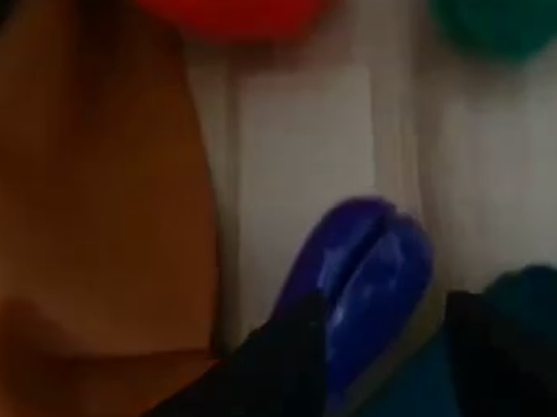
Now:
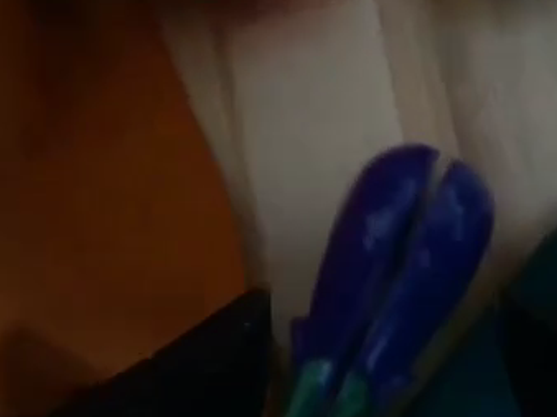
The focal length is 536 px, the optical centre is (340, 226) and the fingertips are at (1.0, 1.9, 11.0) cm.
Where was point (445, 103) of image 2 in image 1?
[415, 164]
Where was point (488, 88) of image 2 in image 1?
[453, 157]
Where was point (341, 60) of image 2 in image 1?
[333, 116]
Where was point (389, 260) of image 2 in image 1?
[336, 287]
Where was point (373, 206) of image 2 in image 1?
[330, 244]
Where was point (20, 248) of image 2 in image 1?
[36, 233]
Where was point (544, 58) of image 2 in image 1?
[505, 139]
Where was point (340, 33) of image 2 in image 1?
[336, 94]
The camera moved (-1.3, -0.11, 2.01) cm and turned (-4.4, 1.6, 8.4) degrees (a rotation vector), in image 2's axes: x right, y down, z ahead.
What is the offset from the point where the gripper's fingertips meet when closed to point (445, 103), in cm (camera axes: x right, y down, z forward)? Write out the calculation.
In image 1: (415, 164)
Lens distortion: small
With the camera's turn undone = (415, 164) rotated by (4.4, -1.6, -8.4) degrees = (388, 113)
Disparity in x = 388 - 445 = -57 px
Pixels from centre = 388 - 340 = 48 px
Depth = (focal length · move right - pixels from centre · move ahead) / disparity = (536 · (-1.3) - 48 · 2.01) / (-57) = (-696.8 - 96.48) / (-57) = -793.28 / (-57) = 13.9 cm
Right of the camera = (x - centre x) · depth / focal length = (445 - 340) · 13.9 / 536 = 2.7 cm
Down from the camera = (y - centre y) · depth / focal length = (103 - 226) · 13.9 / 536 = -3.2 cm
Offset = (right, down, depth) - fingertips = (2.7, -3.2, 13.9) - (1.0, 1.9, 11.0) = (1.7, -5.1, 2.9) cm
Would the fingertips close on that exact spot? no
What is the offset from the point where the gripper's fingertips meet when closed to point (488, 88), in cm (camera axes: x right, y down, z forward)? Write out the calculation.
In image 1: (453, 157)
Lens distortion: small
With the camera's turn undone = (453, 157) rotated by (4.4, -1.6, -8.4) degrees = (425, 100)
Disparity in x = 425 - 488 = -63 px
Pixels from centre = 425 - 340 = 85 px
Depth = (focal length · move right - pixels from centre · move ahead) / disparity = (536 · (-1.3) - 85 · 2.01) / (-63) = (-696.8 - 170.85) / (-63) = -867.65 / (-63) = 13.8 cm
Right of the camera = (x - centre x) · depth / focal length = (488 - 340) · 13.8 / 536 = 3.8 cm
Down from the camera = (y - centre y) · depth / focal length = (88 - 226) · 13.8 / 536 = -3.6 cm
Offset = (right, down, depth) - fingertips = (3.8, -3.6, 13.8) - (1.0, 1.9, 11.0) = (2.8, -5.5, 2.8) cm
Would the fingertips close on that exact spot? no
